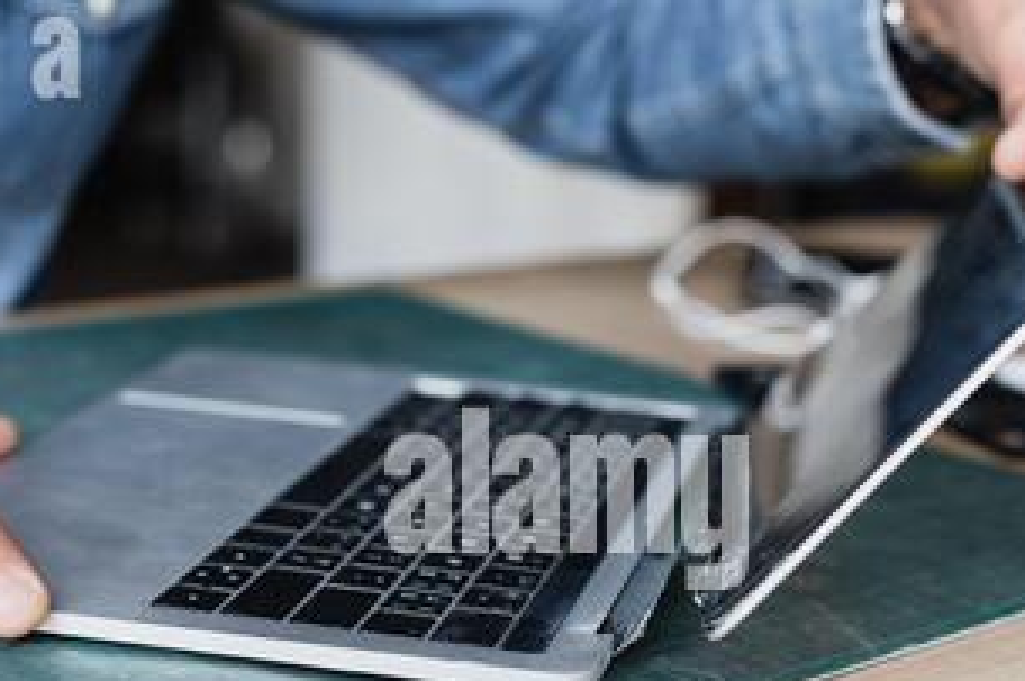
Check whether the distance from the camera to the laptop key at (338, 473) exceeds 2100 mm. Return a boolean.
False
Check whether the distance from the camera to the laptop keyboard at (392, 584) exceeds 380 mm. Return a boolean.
True
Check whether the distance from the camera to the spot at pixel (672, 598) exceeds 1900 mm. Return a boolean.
False
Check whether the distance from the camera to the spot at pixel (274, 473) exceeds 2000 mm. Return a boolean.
False
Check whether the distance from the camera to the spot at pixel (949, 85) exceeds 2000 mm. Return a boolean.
False
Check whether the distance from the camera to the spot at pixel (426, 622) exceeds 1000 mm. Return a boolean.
False
